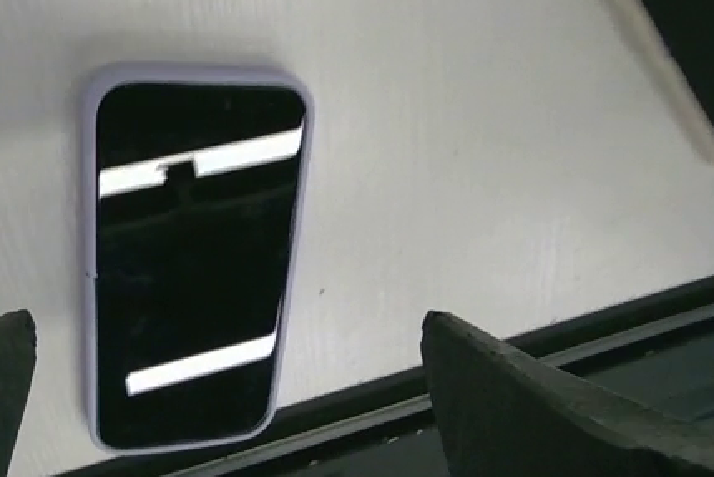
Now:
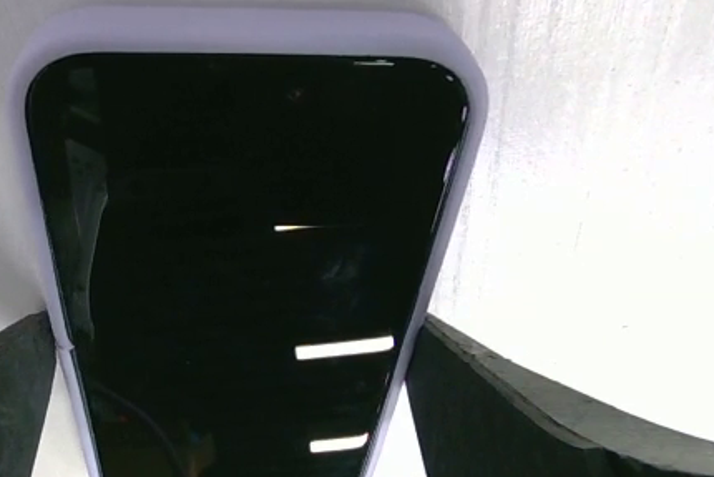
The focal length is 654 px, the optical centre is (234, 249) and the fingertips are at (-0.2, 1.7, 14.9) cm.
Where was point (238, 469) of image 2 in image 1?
[188, 387]
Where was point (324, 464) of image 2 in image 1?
[244, 377]
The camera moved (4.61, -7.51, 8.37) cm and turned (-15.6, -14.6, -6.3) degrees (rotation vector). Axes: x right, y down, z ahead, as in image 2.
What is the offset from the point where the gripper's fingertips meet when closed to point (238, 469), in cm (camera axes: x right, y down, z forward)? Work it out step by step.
In image 1: (188, 387)
Lens distortion: small
Without the rotation = (188, 387) rotated by (15.6, 14.6, 6.3) degrees = (351, 210)
Shift in y = 210 - 469 = -259 px
Pixels from centre = 210 - 249 = -39 px
Depth = (focal length × move down - pixels from centre × move ahead) / shift = (654 × (-7.51) - (-39) × 8.37) / (-259) = (-4911.54 - (-326.43)) / (-259) = -4585.11 / (-259) = 17.7 cm
Right of the camera = (x - centre x) × depth / focal length = (238 - 234) × 17.7 / 654 = 0.1 cm
Down from the camera = (y - centre y) × depth / focal length = (469 - 249) × 17.7 / 654 = 6.0 cm
From the fingertips = (right, down, depth) - fingertips = (0.1, 6.0, 17.7) - (-0.2, 1.7, 14.9) = (0.3, 4.3, 2.8) cm
Between the fingers? no
